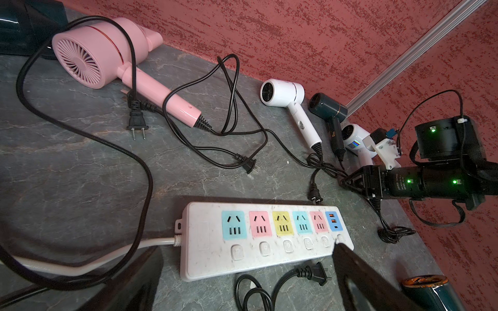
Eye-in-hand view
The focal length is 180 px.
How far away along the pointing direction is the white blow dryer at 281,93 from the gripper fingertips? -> About 0.407 meters
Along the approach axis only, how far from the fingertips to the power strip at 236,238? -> About 0.092 meters
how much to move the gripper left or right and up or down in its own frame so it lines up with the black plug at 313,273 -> Right 0.102 meters, down 0.185 meters
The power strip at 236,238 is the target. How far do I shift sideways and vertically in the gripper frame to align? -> Left 0.014 meters, down 0.103 meters
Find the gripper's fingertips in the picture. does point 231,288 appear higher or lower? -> Lower
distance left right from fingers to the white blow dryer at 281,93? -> Right 0.088 meters
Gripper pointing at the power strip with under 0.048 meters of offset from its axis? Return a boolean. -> False
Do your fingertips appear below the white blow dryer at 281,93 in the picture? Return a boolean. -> True
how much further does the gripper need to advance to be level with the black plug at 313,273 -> About 0.099 meters
